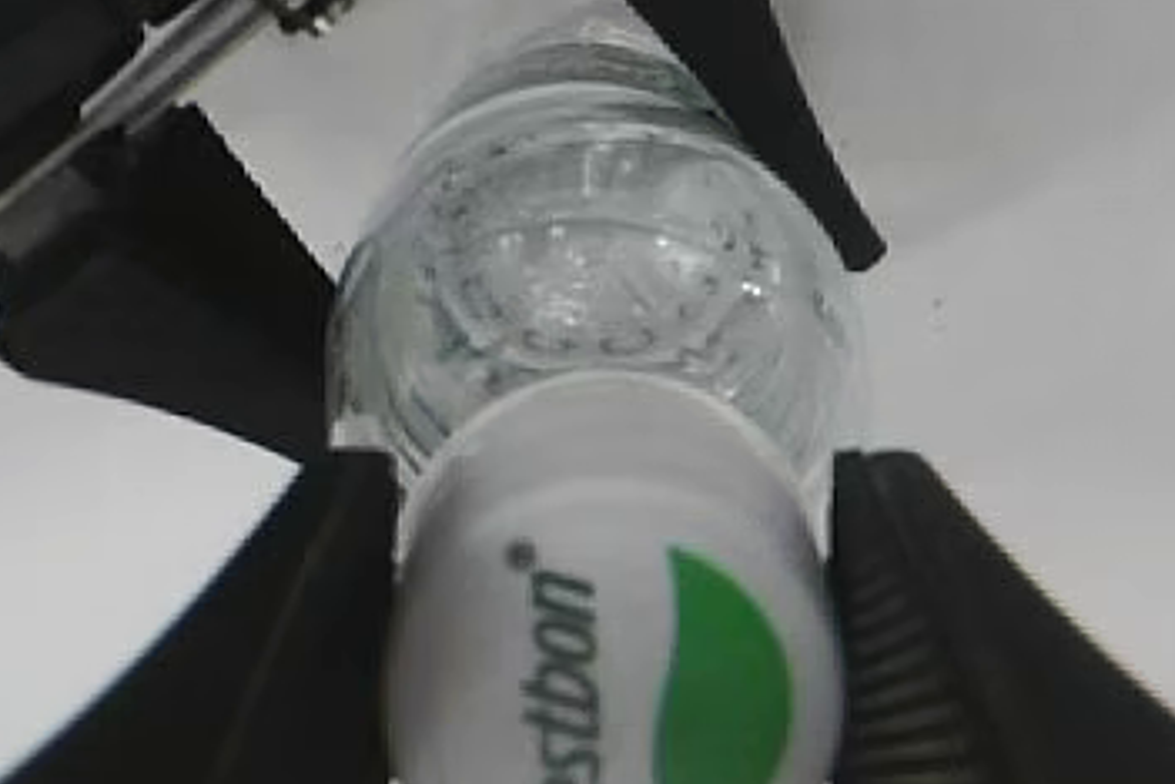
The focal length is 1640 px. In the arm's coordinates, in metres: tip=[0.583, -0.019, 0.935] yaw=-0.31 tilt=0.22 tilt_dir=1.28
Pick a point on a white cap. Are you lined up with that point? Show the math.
White cap: pixel (614, 641)
Going straight down, the gripper lands at: (618, 578)
Error right in the image: about 0.000 m
Error up in the image: about 0.004 m
Image right, in the arm's axes = (cos(yaw), sin(yaw)) = (cos(-0.31), sin(-0.31)) = (0.952, -0.305)
Image up, in the arm's axes = (-sin(yaw), cos(yaw)) = (0.305, 0.952)
Move = error right * image right + error up * image up = 0.000 * (0.952, -0.305) + 0.004 * (0.305, 0.952) = (0.001, 0.004) m
Target = tip + move = (0.583, -0.019) + (0.001, 0.004) = (0.584, -0.015) m
Length of the move = sqrt(0.001^2 + 0.004^2) = 0.004 m
Lined up (within 0.02 m)? 0.004 < 0.02, so yes
